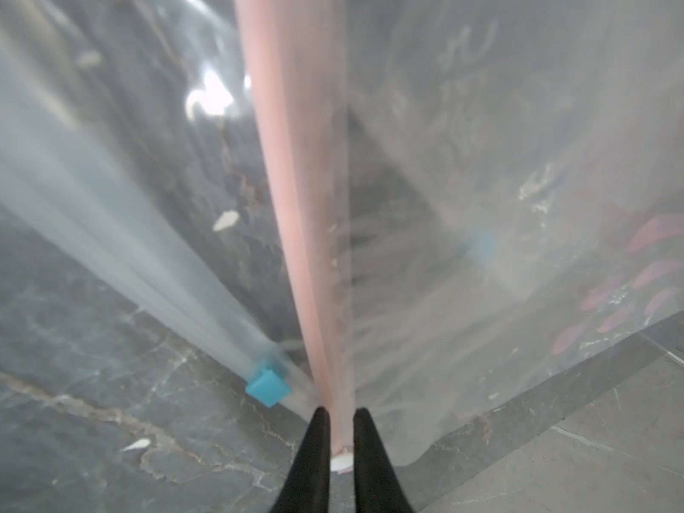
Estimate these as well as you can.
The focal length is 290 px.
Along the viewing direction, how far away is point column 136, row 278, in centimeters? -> 6.6 cm from the camera.
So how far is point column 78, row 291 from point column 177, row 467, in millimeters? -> Somewhere around 82 mm.
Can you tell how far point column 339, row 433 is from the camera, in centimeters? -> It's about 12.4 cm away.
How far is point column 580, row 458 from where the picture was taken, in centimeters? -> Around 35.2 cm.
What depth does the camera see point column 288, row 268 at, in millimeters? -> Close to 78 mm.
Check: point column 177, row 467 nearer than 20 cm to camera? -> yes
